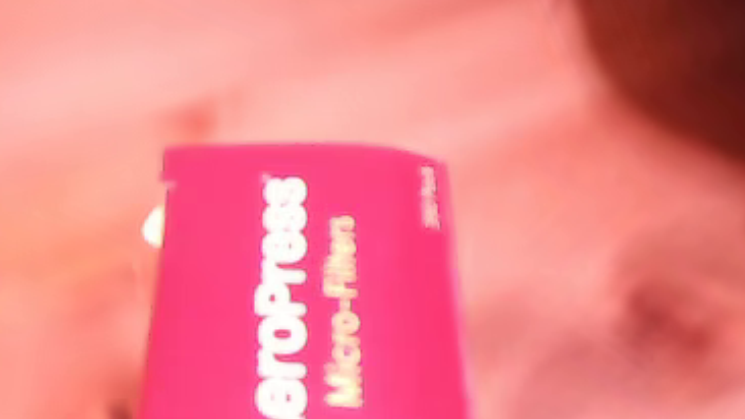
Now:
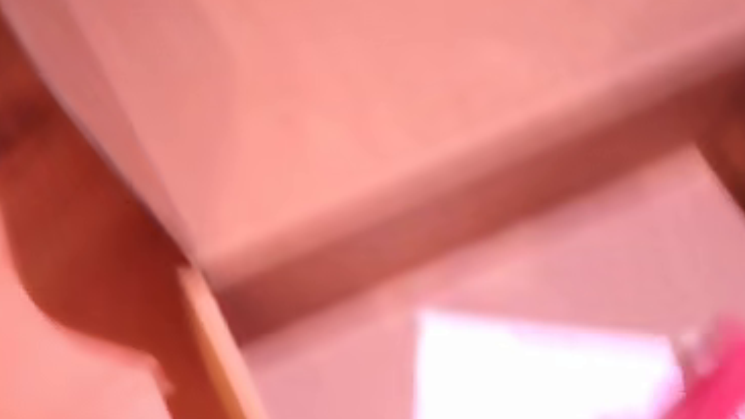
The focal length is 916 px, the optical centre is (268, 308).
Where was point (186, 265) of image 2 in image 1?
out of view
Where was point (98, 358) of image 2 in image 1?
[694, 167]
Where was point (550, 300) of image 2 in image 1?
out of view
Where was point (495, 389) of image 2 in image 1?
out of view
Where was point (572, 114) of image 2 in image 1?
out of view
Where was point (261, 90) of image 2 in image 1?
out of view
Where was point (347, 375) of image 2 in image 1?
out of view
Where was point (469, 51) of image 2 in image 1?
out of view
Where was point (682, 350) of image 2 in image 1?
out of view
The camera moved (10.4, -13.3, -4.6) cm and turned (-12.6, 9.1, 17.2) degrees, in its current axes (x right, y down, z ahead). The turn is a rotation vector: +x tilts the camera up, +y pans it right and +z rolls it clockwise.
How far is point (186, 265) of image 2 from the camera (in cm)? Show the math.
In image 1: out of view, so can't triangulate
Estimated depth: about 23.4 cm
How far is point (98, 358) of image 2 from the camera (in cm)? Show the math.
In image 1: (694, 167)
Lens distortion: small
Corrected for the turn = (694, 167) rotated by (12.6, -9.1, -17.2) degrees = (463, -137)
Disparity in y = -137 - 358 = -495 px
Pixels from centre = -137 - 308 = -445 px
Depth = (focal length * move down - pixels from centre * move ahead) / disparity = (916 * (-13.3) - (-445) * (-4.6)) / (-495) = (-12182.8 - 2047) / (-495) = -14229.8 / (-495) = 28.7 cm
